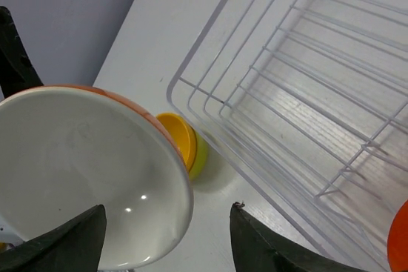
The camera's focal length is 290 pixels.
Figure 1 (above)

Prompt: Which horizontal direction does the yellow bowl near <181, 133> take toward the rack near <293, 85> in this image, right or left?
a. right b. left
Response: a. right

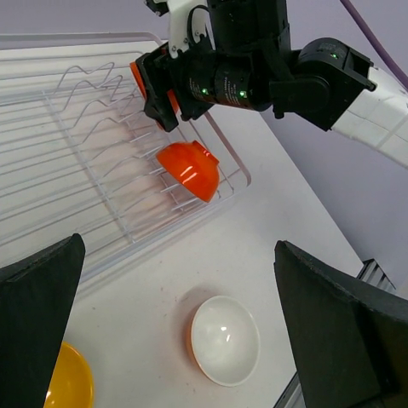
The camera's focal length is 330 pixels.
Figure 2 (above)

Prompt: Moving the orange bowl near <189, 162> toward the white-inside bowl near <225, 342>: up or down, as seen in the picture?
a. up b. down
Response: b. down

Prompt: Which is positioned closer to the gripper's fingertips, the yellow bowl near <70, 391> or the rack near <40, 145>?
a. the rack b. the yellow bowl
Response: b. the yellow bowl

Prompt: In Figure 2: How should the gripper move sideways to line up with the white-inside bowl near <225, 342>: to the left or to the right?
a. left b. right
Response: b. right

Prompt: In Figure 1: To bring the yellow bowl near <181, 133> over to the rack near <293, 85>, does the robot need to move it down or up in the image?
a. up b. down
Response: a. up

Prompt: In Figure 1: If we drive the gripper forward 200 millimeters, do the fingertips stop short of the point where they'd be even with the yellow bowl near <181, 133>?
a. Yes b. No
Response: a. Yes

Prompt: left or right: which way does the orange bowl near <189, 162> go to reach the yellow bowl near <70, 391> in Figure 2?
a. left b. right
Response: a. left

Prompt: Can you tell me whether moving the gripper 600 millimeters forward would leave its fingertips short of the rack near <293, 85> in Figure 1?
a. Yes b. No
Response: b. No

